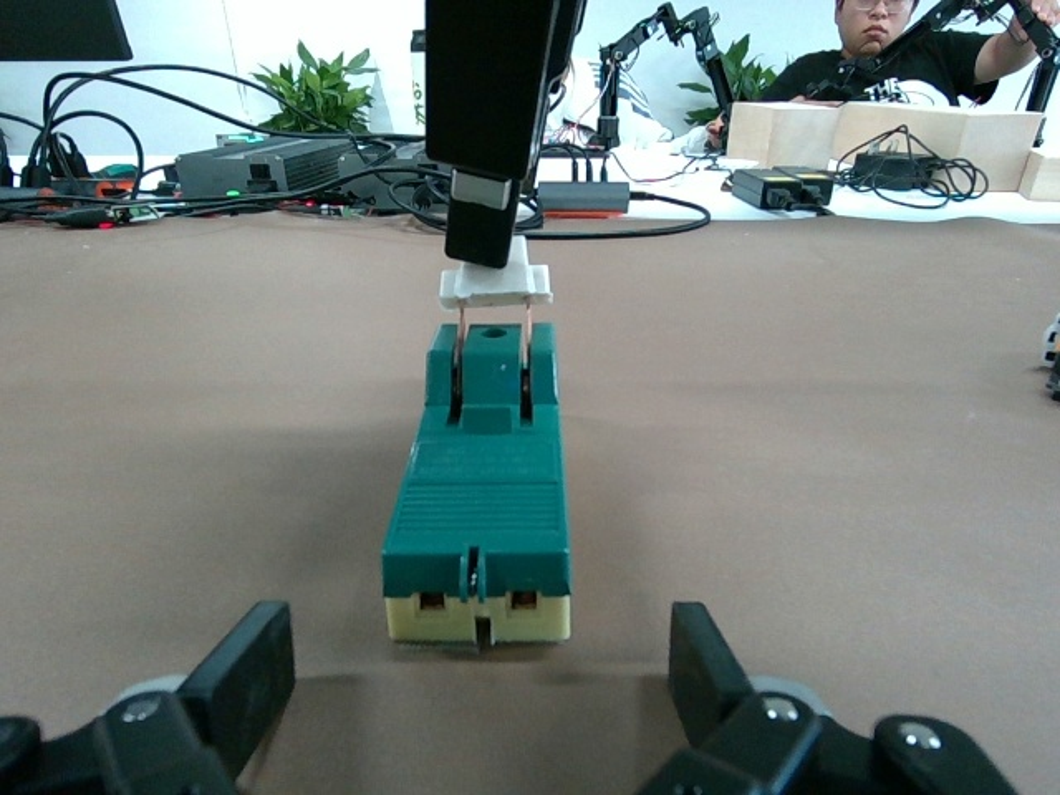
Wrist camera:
What's the camera's distance to the load switch seen at column 482, row 515? A rough figure will do.
154 mm.

Please work out how wide the load switch seen at column 482, row 515 is. A rough figure will do.
About 42 mm.

